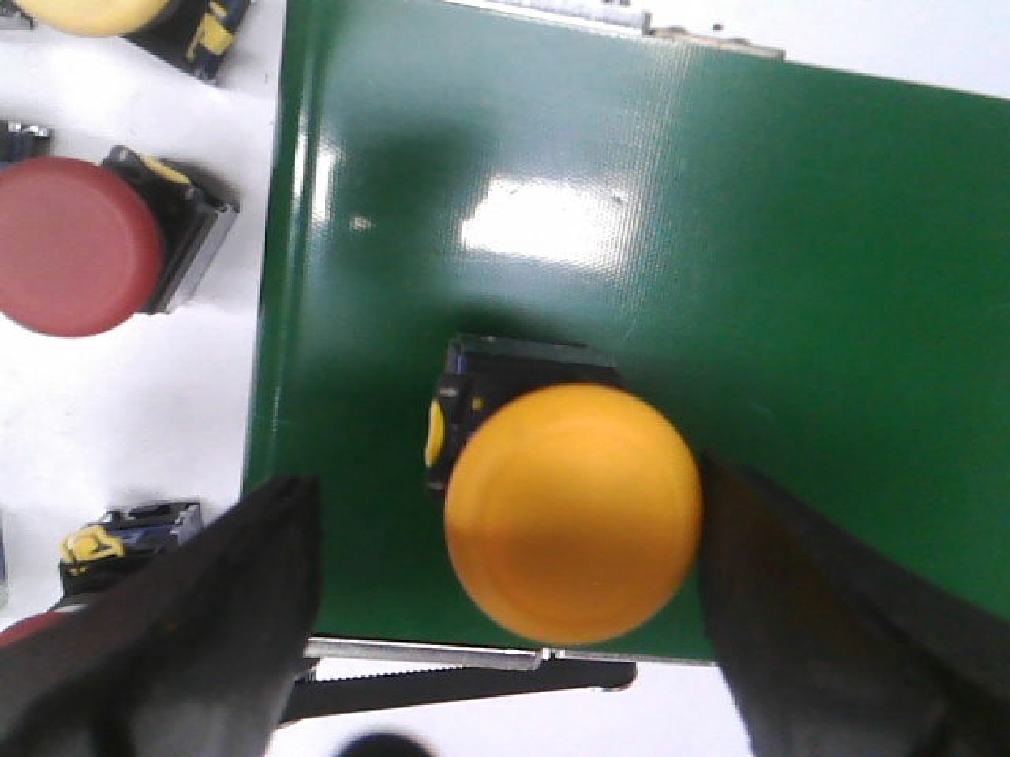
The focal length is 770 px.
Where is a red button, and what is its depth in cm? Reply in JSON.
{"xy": [79, 235], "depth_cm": 16.4}
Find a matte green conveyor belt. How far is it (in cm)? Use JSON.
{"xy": [777, 235], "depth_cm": 18.4}
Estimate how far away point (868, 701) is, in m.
0.076
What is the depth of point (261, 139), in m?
0.233
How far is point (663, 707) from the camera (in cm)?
28.6
